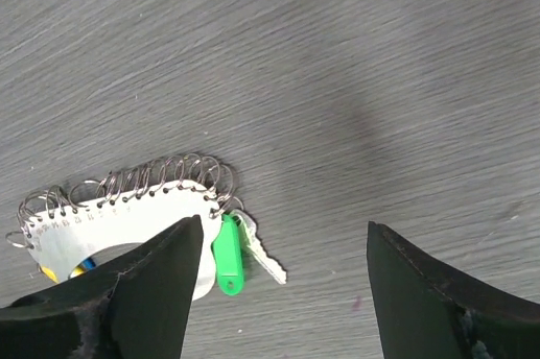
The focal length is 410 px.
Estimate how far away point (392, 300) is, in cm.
11.6
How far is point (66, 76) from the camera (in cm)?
27.1
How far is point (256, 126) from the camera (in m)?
0.23
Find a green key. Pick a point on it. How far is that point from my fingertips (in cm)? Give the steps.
Where the fingertips would meet: pixel (282, 233), depth: about 14.9 cm
Green key: pixel (227, 247), depth: about 24.3 cm
Ahead = object depth - fingertip depth = 24.3 - 14.9 = 9.4 cm
Right of the fingertips: about -3.4 cm
Down from the fingertips: about 2.0 cm
Distance = sqrt(ahead^2 + right^2 + down^2) = sqrt(9.4^2 + (-3.4)^2 + 2.0^2) = 10.2 cm
